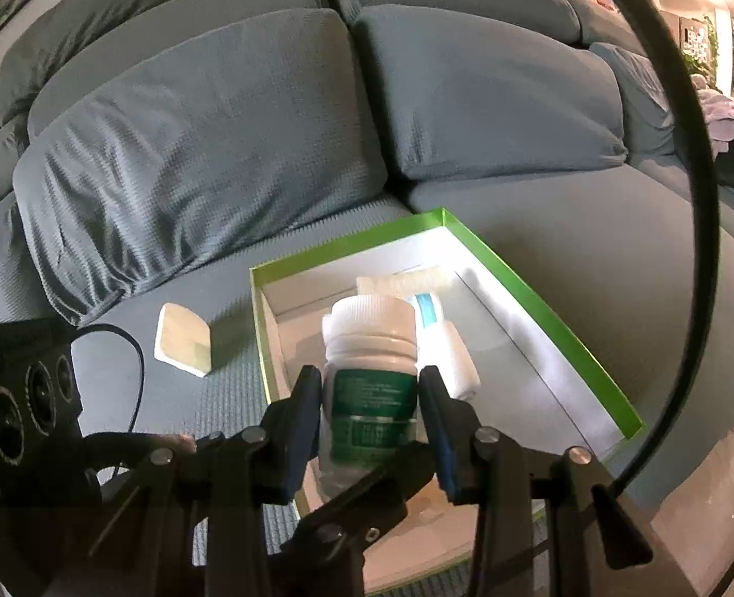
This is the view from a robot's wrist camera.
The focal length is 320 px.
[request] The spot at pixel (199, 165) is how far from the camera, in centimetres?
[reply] The spot at pixel (199, 165) sits about 35.4cm away.
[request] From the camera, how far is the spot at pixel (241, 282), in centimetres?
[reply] Approximately 39.0cm.
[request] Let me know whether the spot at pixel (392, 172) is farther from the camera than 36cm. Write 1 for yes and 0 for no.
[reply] 1
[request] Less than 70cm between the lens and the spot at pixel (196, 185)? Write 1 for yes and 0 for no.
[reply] 1
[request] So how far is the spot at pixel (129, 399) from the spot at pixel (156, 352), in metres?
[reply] Looks like 0.106m.
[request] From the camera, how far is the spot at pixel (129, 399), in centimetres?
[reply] Its depth is about 28.0cm.
